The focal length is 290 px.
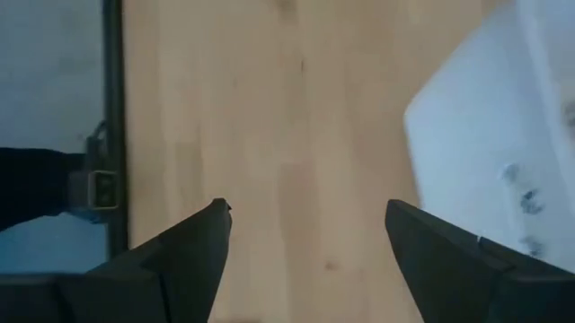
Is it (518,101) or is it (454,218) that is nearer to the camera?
(518,101)

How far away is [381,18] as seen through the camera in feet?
1.210

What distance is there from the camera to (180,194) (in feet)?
1.178

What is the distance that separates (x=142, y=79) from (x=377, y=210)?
33.8 cm

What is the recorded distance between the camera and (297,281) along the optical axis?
0.341m

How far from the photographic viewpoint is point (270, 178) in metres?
0.356

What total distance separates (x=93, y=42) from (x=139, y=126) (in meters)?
0.131

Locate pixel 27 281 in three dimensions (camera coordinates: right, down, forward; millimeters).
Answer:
(-30, 14, 34)

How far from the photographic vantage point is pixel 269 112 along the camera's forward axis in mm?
364

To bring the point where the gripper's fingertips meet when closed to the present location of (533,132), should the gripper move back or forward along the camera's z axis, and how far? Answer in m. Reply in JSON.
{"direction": "forward", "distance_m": 0.061}

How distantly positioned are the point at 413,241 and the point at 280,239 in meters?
0.273

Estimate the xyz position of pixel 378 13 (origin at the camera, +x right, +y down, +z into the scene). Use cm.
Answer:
(11.7, -18.7, 36.9)

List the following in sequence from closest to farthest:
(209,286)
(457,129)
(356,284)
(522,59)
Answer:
(209,286), (522,59), (457,129), (356,284)

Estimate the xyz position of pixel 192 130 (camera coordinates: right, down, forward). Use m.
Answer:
(-0.118, -0.038, 0.366)

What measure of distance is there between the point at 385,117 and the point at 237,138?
0.602 feet

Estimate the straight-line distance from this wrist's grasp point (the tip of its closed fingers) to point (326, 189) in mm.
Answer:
246

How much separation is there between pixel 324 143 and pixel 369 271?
0.523 feet

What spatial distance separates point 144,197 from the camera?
36.2 centimetres

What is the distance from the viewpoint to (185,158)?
1.192ft

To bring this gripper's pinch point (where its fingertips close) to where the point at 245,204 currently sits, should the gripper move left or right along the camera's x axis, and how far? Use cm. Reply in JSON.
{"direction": "left", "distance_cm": 6.0}

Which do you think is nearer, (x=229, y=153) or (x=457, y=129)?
(x=457, y=129)

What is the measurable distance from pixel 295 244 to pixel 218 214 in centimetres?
27.4

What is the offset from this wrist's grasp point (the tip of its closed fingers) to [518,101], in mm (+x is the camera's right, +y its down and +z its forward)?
(130, -54, 67)

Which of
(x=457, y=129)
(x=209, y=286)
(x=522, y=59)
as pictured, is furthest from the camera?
(x=457, y=129)

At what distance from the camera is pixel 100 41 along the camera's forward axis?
0.379 m

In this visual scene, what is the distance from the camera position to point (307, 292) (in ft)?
1.113
